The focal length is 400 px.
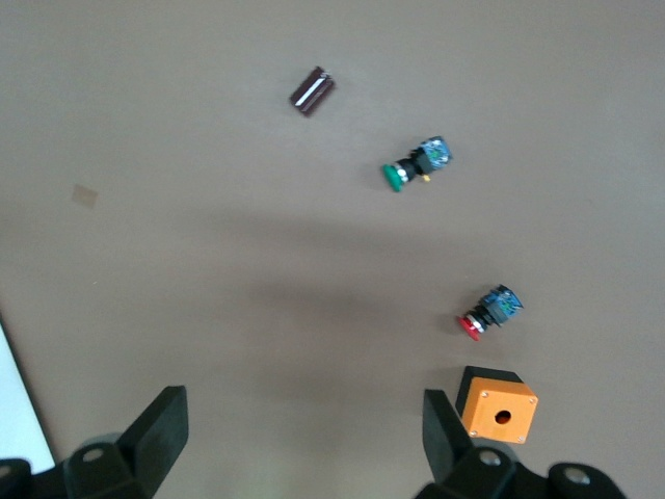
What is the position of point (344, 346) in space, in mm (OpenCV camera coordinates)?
(13, 134, 563)

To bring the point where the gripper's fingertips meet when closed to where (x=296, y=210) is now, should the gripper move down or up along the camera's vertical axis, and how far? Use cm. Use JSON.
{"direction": "up", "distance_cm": 11.2}

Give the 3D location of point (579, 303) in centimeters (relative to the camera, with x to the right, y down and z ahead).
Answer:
(33.7, 7.2, 55.1)

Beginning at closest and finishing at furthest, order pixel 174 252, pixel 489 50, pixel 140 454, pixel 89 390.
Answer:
pixel 140 454 → pixel 489 50 → pixel 174 252 → pixel 89 390

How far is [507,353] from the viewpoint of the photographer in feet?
1.862

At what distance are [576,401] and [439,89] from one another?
48.6cm

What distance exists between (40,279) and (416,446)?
58.2 centimetres

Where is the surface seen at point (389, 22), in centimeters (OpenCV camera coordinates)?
(6.3, -26.9, 47.0)

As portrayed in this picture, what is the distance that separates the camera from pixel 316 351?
564mm

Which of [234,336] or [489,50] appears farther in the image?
[234,336]

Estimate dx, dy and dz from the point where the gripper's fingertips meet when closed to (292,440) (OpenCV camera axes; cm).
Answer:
(-5.3, 22.2, 43.2)

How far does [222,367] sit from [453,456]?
19.89 inches

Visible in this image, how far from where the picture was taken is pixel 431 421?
13.6cm

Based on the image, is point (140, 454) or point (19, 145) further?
point (19, 145)

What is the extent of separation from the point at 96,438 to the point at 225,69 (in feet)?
1.825

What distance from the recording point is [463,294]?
21.54 inches

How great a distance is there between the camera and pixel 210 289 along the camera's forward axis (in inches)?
21.34

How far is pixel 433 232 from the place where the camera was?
0.527 metres

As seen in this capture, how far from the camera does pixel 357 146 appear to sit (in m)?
0.501

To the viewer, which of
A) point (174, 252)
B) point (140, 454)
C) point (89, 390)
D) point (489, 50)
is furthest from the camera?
point (89, 390)

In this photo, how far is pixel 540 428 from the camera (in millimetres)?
595

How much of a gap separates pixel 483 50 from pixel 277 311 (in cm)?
41.8

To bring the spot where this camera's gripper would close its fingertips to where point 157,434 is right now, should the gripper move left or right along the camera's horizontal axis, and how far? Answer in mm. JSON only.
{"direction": "left", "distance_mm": 45}

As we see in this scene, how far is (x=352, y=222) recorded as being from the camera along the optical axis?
1.718 ft

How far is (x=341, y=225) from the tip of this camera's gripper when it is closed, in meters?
0.373

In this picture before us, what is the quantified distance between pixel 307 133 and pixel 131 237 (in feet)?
0.876

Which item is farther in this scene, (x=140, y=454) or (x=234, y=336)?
(x=234, y=336)
